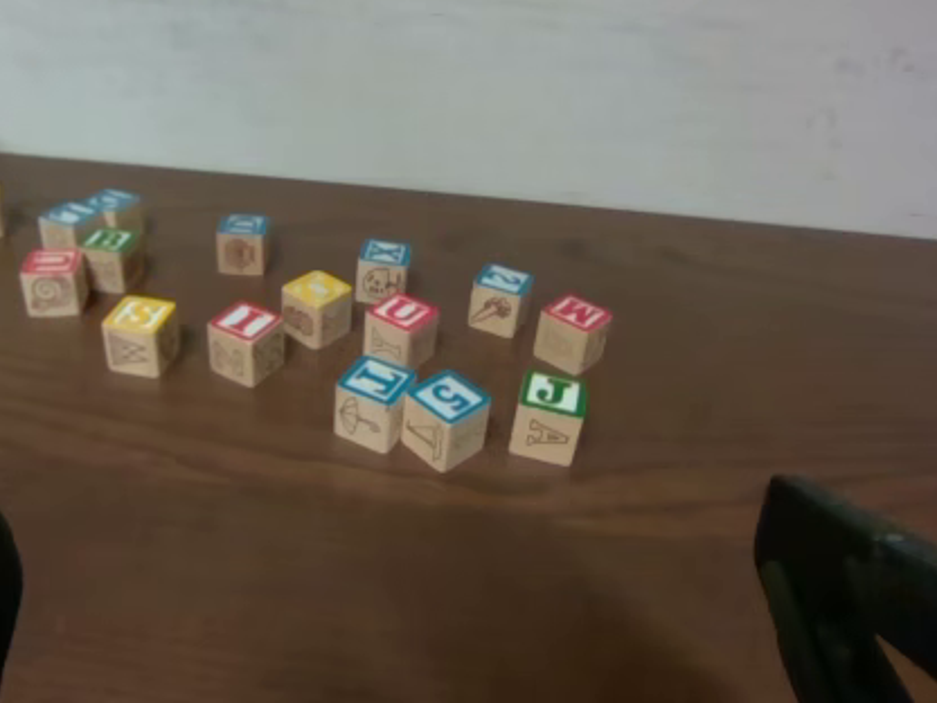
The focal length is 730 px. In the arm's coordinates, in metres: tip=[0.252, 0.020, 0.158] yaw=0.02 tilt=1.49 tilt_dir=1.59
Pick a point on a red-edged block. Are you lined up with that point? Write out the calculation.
Red-edged block: pixel (402, 321)
Spot straight below the gripper: below the image
Offset right in the image ~ 0.023 m
Offset up in the image ~ 0.272 m
Image right, in the arm's axes = (cos(yaw), sin(yaw)) = (cos(0.02), sin(0.02)) = (1.000, 0.020)
Image up, in the arm's axes = (-sin(yaw), cos(yaw)) = (-0.020, 1.000)
Move = offset right * image right + offset up * image up = 0.023 * (1.000, 0.020) + 0.272 * (-0.020, 1.000) = (0.018, 0.272) m
Target = tip + move = (0.252, 0.020) + (0.018, 0.272) = (0.270, 0.292) m
Length of the move = sqrt(0.018**2 + 0.272**2) = 0.273 m
Lined up (within 0.02 m)? 0.273 >= 0.02, so no
